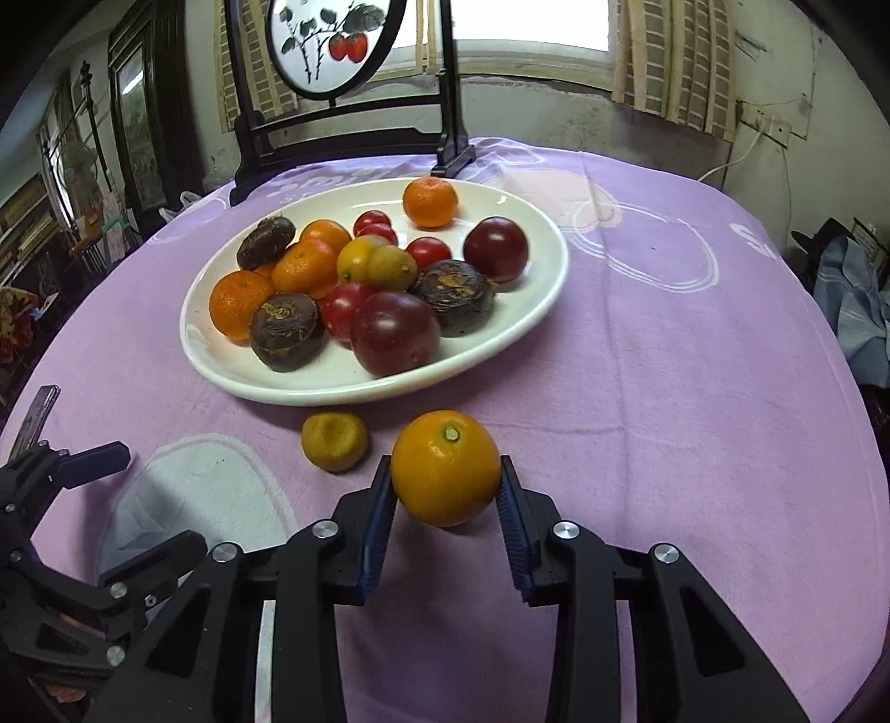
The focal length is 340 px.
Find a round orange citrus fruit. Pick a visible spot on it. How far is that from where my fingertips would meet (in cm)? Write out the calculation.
Where the fingertips would meet: pixel (449, 473), depth: about 12.9 cm
Round orange citrus fruit: pixel (446, 460), depth: about 9.5 cm
Forward = object depth - fingertip depth = 9.5 - 12.9 = -3.4 cm
Right of the fingertips: about -0.1 cm
Down from the fingertips: about -1.3 cm
Straight-line distance = sqrt(forward^2 + right^2 + down^2) = sqrt((-3.4)^2 + (-0.1)^2 + (-1.3)^2) = 3.6 cm
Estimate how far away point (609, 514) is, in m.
0.120
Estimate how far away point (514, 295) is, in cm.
19.5
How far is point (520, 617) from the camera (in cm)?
9.9
